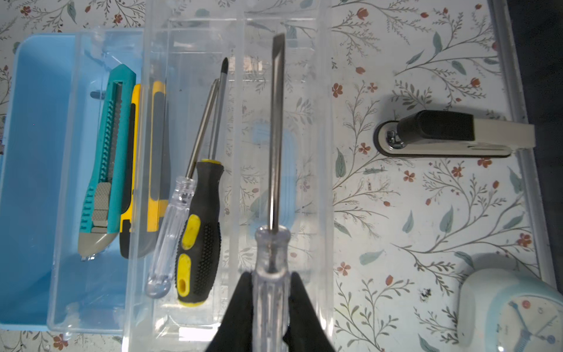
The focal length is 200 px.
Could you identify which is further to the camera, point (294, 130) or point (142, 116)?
point (294, 130)

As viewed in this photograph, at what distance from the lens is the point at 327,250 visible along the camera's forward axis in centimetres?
24.2

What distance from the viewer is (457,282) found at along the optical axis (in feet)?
0.76

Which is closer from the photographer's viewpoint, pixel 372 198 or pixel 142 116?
pixel 142 116

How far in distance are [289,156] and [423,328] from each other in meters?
0.25

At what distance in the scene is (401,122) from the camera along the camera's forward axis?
208mm

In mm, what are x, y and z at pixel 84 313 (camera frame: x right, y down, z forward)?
(-157, 112, 165)

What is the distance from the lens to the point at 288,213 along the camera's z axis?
0.25m

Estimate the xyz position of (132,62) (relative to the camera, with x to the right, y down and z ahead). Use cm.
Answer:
(-13.2, -9.8, 18.8)

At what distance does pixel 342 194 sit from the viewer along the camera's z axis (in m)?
0.25

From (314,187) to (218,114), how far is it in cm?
15.3

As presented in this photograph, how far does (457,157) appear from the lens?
244 millimetres

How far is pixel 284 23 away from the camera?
0.881ft

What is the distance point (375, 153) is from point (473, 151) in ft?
0.37

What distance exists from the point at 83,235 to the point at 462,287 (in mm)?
390

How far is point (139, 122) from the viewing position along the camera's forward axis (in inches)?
6.62

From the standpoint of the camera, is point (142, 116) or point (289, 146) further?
point (289, 146)

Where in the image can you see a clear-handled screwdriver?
(276, 137)
